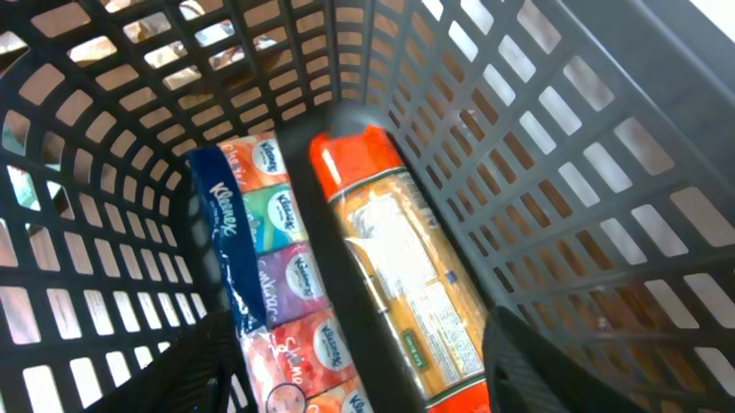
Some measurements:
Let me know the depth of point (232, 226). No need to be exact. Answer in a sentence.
The distance between the lens and point (232, 226) is 288 millimetres.
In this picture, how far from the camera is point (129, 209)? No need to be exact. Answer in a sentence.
The distance from the camera to point (129, 209) comes out to 281 millimetres.
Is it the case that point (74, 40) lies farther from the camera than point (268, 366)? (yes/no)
no
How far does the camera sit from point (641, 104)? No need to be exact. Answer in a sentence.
Point (641, 104) is at a depth of 150 millimetres.
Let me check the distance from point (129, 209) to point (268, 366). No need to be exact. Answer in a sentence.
The direct distance between point (129, 209) and point (268, 366) works out to 158 millimetres.
